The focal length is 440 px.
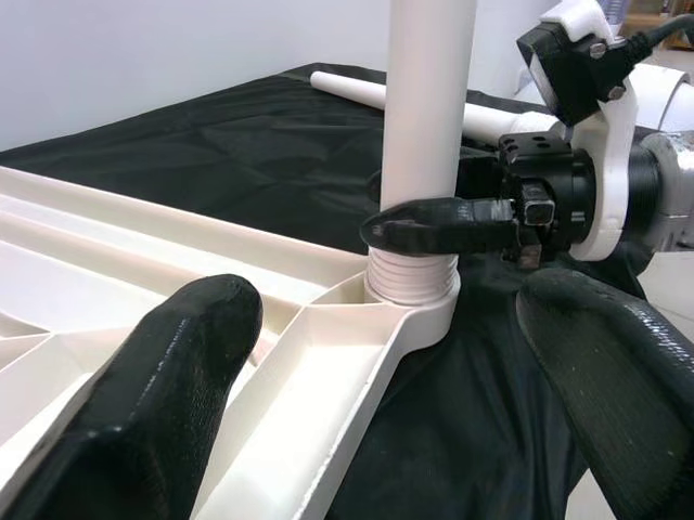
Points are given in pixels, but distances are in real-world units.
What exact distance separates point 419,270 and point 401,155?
0.055 m

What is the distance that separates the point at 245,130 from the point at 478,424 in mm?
427

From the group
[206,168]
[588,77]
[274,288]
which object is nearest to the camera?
[588,77]

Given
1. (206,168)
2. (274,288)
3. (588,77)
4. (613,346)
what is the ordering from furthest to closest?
(206,168) > (274,288) > (588,77) > (613,346)

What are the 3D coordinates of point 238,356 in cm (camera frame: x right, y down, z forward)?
(-2.2, 2.0, 8.7)

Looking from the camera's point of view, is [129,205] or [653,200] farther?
[129,205]

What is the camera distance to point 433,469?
0.189 m

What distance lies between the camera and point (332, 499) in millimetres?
172

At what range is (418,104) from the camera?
0.181 meters

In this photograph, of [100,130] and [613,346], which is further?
[100,130]

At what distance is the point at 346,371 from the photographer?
20.8 cm

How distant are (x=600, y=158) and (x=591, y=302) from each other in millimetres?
142

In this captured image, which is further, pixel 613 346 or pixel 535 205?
pixel 535 205

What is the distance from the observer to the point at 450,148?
7.44 inches

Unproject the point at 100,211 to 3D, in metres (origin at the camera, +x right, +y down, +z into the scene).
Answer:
(-0.174, -0.032, 0.305)

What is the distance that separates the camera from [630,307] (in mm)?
71

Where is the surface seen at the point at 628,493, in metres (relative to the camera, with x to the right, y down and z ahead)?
(0.043, 0.036, 0.067)

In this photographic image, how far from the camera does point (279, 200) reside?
14.94 inches

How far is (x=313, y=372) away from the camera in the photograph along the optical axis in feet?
0.674

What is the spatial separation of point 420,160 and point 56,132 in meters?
0.494

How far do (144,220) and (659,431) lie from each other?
0.953 ft

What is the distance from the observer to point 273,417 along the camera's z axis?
0.184 metres

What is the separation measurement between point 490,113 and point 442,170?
0.303m
